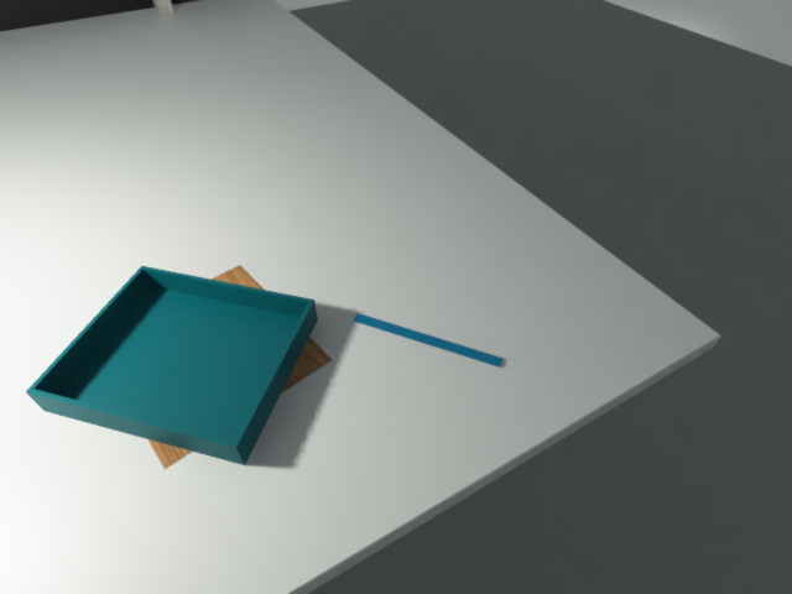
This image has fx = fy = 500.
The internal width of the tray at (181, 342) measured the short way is 8.7 inches.
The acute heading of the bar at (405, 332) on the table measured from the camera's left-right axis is 23°.
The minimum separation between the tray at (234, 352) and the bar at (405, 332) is 2.1 inches.
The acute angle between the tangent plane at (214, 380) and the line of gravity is 90°.
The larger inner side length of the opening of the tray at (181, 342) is 10.6 inches.
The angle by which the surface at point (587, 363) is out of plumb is 90°.
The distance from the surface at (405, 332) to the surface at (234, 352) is 9.5 inches.
